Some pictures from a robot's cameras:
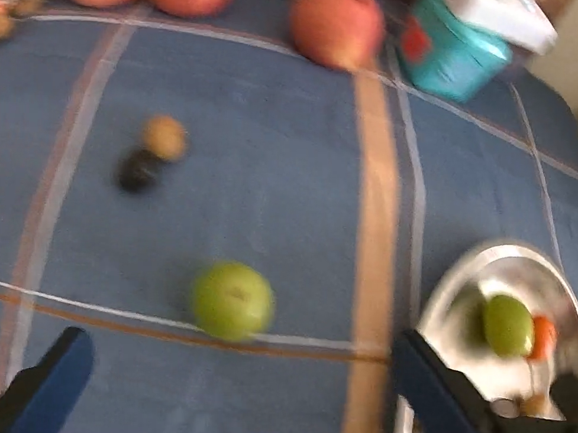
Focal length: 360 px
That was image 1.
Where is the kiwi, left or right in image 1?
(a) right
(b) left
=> (b) left
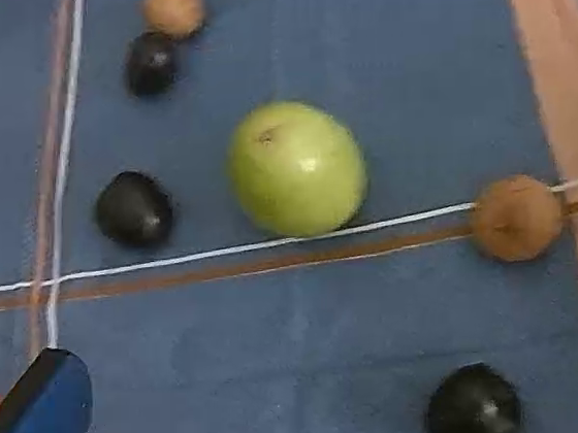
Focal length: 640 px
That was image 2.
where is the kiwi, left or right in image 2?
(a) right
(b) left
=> (a) right
